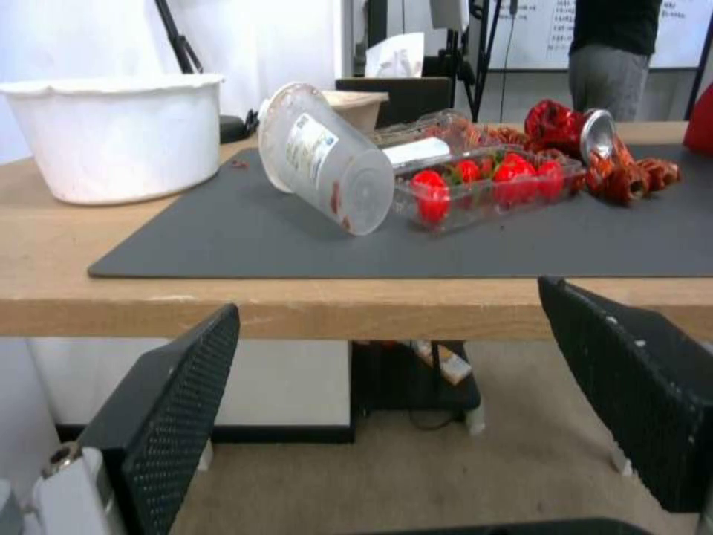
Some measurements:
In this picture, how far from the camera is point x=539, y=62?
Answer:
229.5 cm
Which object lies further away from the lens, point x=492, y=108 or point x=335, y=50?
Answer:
point x=492, y=108
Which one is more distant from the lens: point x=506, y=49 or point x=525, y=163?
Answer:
point x=506, y=49
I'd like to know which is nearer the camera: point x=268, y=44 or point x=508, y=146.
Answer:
point x=508, y=146
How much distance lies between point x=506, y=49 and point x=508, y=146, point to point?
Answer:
223.2 cm
